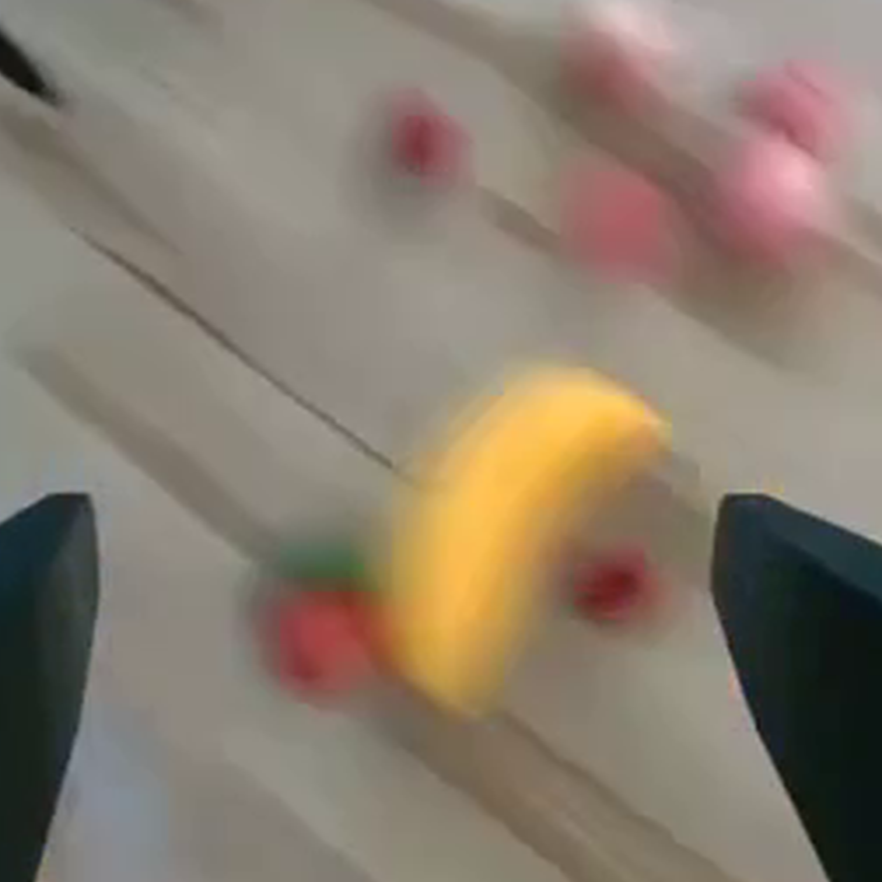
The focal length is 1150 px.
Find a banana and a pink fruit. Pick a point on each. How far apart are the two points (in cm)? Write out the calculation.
Banana: at (551, 442), depth ≈ 29.5 cm
Pink fruit: at (621, 225), depth ≈ 32.1 cm
Gap across the image ≈ 6.4 cm
Depth gap = 32.1 - 29.5 = 2.6 cm
Distance = √(gap across the image² + depth gap²) = √(6.4² + 2.6²) = 6.9 cm
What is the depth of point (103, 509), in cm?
33.7
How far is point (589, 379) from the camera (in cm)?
30.5
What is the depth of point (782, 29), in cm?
35.1
